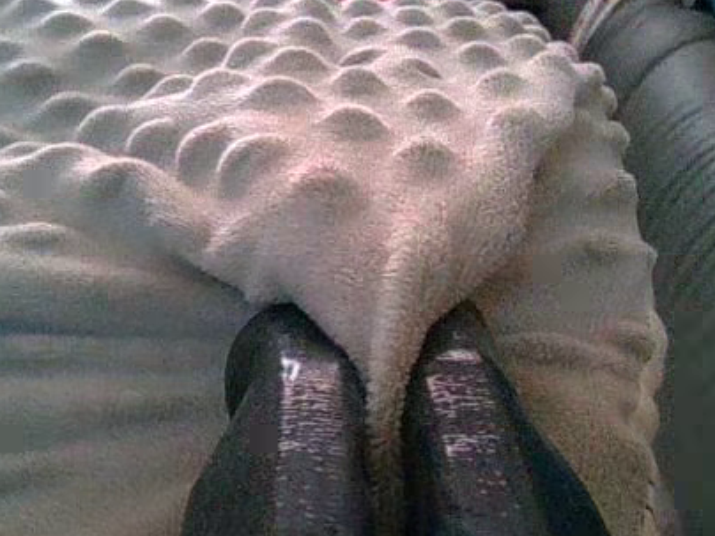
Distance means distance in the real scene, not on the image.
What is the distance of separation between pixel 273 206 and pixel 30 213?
45 millimetres

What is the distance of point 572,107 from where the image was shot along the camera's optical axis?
142 mm

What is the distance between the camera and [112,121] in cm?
13.6

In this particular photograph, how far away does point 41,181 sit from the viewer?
11.6cm

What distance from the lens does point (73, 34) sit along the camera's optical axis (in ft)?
0.53

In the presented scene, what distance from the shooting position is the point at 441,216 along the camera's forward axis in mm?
90

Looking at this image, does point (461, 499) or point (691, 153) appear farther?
point (691, 153)

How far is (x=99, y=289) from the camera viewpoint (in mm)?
101

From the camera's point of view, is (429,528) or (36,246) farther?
(36,246)

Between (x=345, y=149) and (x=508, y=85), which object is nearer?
(x=345, y=149)

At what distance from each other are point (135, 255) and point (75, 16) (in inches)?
3.38

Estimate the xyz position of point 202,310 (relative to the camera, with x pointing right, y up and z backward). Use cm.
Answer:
(-2.2, -0.6, -10.2)

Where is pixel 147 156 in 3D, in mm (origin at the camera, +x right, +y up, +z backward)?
(-37, 19, -124)

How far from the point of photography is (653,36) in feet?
3.18

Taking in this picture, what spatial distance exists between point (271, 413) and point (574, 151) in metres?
0.10

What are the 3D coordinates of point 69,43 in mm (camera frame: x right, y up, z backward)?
(-65, 51, -158)

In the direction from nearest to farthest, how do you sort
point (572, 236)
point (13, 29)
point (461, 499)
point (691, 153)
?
1. point (461, 499)
2. point (572, 236)
3. point (13, 29)
4. point (691, 153)

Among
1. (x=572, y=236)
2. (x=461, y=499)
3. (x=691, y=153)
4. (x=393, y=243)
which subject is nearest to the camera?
(x=461, y=499)

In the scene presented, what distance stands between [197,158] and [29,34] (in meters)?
0.07

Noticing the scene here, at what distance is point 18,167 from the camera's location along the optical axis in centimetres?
11.8

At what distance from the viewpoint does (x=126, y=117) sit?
0.445 feet

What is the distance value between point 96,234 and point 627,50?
102.4 cm

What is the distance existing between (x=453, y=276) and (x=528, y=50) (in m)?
0.10
